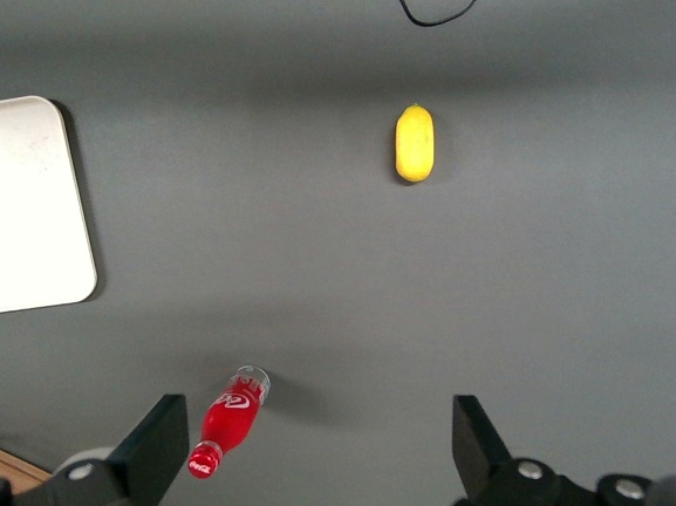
<question>How far is the spot at pixel (380, 405) located from the spot at pixel (80, 185) (centimetres)?</question>
<answer>47.4 cm</answer>
<question>How far is the spot at pixel (203, 190) located from the spot at pixel (595, 316) (centimetres)?</question>
<answer>51.9 cm</answer>
<question>How far is the spot at pixel (289, 314) located from the spot at pixel (568, 113) (centimetres)?</question>
<answer>41.9 cm</answer>
<question>What's the range from the camera to the spot at pixel (216, 429) (centimetres)?</question>
<answer>48.1 cm</answer>
<question>Where along the depth axis is the spot at pixel (203, 190), counting from the camera (centimetres)?</question>
<answer>58.0 cm</answer>
<question>Quick one: depth of the spot at pixel (80, 185) (centimetres)?</question>
<answer>58.5 cm</answer>
<question>Please report the distance between the lens and the spot at pixel (595, 316). Answer in centimetres.</question>
<answer>58.8 cm</answer>
<question>Tell me if the spot at pixel (289, 314) is nearer to the camera than 100 cm. Yes or no?</question>
<answer>Yes</answer>
